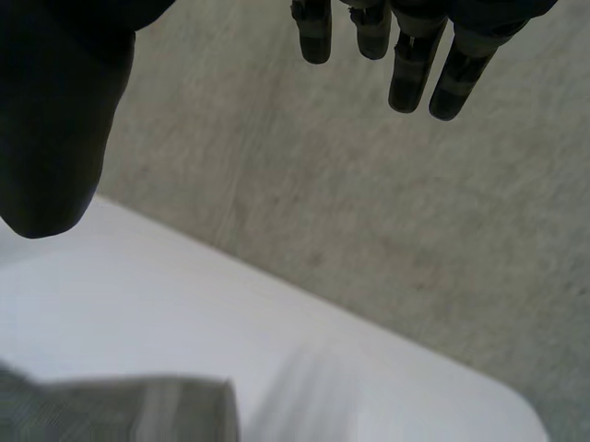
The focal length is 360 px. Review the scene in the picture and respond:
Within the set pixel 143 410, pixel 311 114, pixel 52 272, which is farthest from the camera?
pixel 311 114

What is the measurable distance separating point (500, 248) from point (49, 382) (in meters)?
0.660

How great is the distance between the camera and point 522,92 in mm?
573

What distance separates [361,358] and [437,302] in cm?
18.8

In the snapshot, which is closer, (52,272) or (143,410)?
(143,410)

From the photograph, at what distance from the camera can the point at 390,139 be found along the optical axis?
642 mm

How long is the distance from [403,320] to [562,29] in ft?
1.771

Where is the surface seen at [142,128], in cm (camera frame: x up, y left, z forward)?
(19.5, 32.4, 78.5)

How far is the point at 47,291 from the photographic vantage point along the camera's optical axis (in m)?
0.467

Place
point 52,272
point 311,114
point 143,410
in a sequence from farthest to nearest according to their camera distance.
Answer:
1. point 311,114
2. point 52,272
3. point 143,410

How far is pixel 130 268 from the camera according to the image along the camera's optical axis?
1.933 ft

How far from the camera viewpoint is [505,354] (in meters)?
0.645

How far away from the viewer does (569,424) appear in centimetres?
63.2

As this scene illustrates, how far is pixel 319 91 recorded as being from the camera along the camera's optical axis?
0.664m

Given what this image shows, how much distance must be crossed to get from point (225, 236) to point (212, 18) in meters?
0.431

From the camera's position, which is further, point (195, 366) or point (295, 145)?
point (295, 145)

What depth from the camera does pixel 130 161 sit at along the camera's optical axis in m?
0.808

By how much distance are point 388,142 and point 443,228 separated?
0.597 ft

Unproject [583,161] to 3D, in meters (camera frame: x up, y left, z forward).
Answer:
(0.089, -0.457, 0.564)

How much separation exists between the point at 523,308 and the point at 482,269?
0.309 ft

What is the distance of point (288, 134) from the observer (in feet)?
2.277

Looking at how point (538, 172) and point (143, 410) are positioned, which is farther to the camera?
point (538, 172)

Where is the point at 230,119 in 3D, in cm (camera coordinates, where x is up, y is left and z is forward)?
(19.7, 12.1, 72.2)
